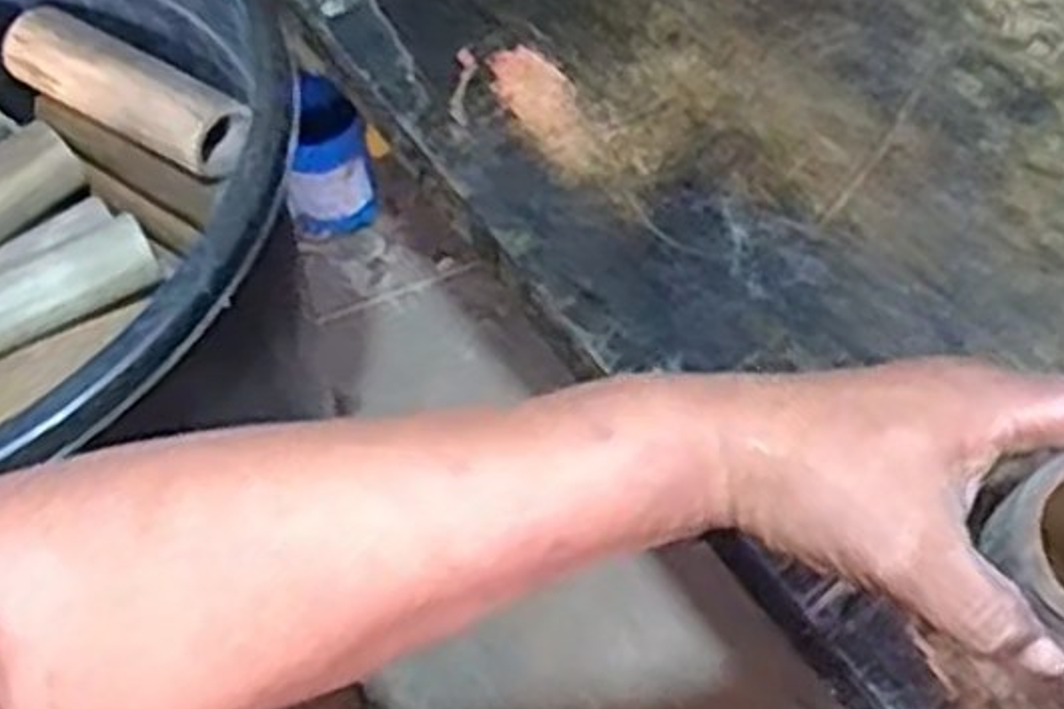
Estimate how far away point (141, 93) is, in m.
0.87
